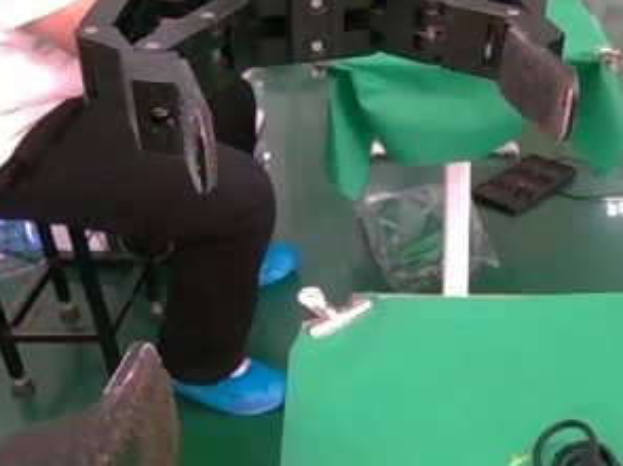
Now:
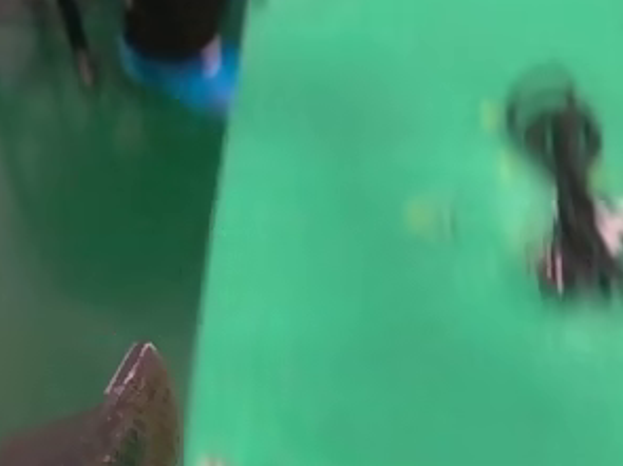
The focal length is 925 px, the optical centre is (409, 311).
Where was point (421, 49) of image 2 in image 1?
[445, 391]
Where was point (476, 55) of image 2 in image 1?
[496, 394]
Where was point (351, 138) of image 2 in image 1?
out of view
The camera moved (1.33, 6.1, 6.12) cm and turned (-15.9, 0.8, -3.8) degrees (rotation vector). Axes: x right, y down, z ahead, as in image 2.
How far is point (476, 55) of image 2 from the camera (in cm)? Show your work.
Same point in image 1: (496, 394)
Lens distortion: small
With the camera's turn undone = (496, 394) rotated by (15.9, -0.8, 3.8) degrees = (487, 141)
Disparity in y = 141 - 55 = 86 px
Pixels from centre = 141 - 311 = -170 px
Depth = (focal length * move down - pixels from centre * move ahead) / disparity = (925 * 6.1 - (-170) * 6.12) / 86 = (5642.5 - (-1040.4)) / 86 = 6682.9 / 86 = 77.7 cm
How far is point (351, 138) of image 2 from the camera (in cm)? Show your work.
Same point in image 1: out of view, so can't triangulate
Depth: about 68.3 cm
